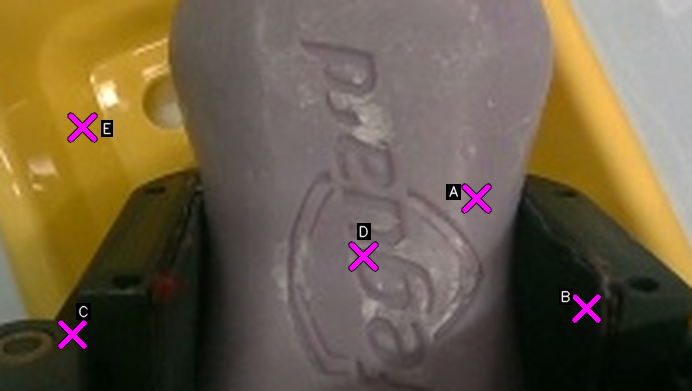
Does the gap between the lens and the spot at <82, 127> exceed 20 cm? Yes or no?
no
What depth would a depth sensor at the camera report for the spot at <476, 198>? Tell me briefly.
That's 8.6 cm.
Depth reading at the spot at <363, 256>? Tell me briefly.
Looks like 8.2 cm.
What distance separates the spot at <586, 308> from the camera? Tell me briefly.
Roughly 7.7 cm.
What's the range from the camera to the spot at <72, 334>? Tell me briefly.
7.0 cm from the camera.
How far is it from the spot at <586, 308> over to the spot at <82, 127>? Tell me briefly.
I'd say 9.9 cm.
